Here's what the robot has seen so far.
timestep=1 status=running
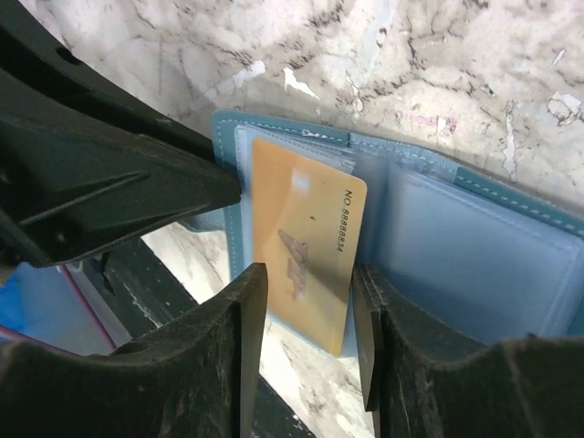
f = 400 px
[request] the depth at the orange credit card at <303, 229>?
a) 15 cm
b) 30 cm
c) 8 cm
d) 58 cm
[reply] a)
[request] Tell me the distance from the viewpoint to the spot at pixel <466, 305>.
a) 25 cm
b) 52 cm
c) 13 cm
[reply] c)
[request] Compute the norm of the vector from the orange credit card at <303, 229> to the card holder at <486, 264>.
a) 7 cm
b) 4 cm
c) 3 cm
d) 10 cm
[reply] a)
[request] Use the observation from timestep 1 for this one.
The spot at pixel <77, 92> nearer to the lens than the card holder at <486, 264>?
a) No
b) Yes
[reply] a)
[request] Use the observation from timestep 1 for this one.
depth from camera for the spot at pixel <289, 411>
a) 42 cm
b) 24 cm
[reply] b)
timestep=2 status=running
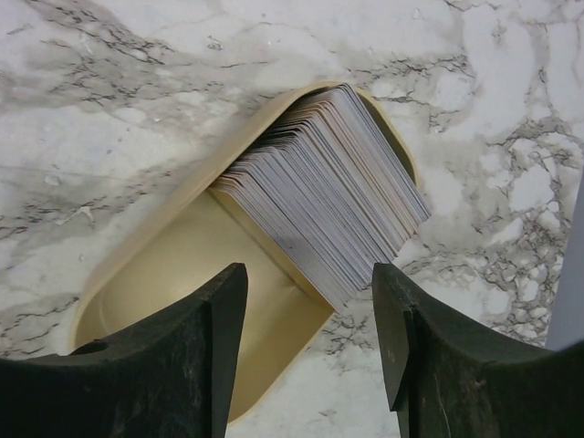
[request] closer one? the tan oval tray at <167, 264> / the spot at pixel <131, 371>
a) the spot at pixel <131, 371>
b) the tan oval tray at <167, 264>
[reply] a)
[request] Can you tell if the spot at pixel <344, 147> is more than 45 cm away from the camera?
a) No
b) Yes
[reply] a)
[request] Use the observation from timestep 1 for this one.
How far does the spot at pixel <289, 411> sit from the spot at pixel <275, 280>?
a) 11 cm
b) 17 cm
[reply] a)
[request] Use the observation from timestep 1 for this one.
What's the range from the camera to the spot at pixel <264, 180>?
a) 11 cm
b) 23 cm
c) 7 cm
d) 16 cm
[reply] d)
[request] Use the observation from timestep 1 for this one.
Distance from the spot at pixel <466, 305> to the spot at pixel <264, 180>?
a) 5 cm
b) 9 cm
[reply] b)
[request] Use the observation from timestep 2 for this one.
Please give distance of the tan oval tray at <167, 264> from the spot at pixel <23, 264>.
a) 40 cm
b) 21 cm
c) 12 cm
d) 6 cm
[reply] d)
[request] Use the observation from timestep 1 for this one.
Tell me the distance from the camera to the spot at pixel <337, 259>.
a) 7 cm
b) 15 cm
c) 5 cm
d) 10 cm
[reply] b)
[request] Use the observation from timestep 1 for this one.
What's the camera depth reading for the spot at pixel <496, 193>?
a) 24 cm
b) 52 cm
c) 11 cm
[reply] c)
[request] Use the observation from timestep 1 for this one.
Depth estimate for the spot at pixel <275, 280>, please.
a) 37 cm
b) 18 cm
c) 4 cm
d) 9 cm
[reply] b)
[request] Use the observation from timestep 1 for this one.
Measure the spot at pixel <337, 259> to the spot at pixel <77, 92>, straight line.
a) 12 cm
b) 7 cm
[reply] a)
